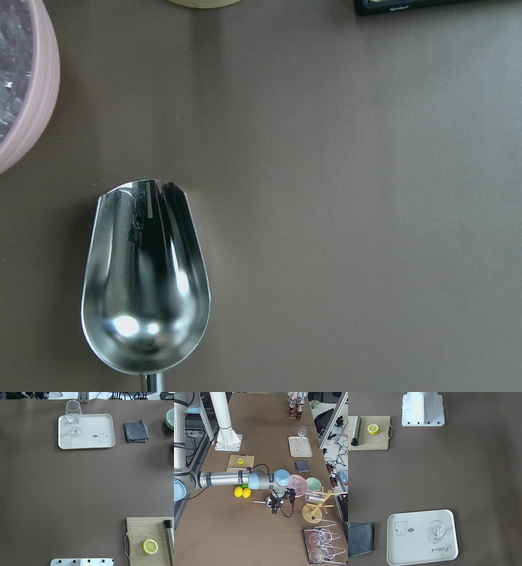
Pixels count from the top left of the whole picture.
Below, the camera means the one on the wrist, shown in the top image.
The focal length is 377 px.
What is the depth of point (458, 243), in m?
0.34
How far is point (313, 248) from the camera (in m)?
0.33
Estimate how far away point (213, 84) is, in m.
0.32
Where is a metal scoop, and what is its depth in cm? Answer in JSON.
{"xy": [146, 286], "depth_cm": 30.6}
